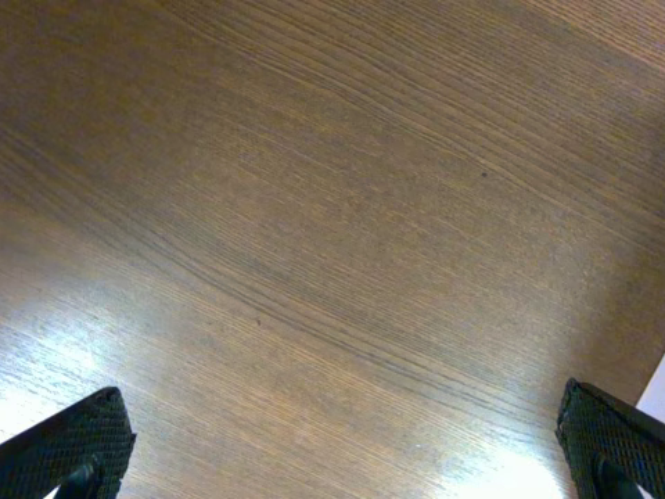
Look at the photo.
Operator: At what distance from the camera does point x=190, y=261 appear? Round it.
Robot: Around 14 in
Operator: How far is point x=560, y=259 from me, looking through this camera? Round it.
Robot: Around 12 in
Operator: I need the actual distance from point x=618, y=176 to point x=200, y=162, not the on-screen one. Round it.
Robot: Around 11 in
